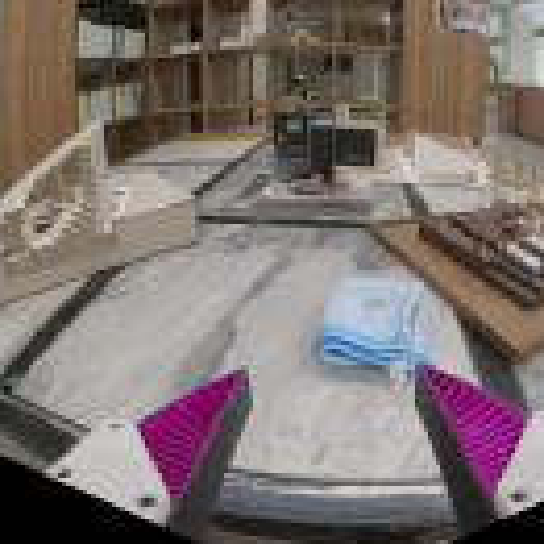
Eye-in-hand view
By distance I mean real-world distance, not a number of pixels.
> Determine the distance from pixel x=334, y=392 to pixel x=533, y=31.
7.74 metres
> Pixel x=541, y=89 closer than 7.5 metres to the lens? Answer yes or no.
Yes
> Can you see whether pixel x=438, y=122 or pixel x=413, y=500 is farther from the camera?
Pixel x=438, y=122
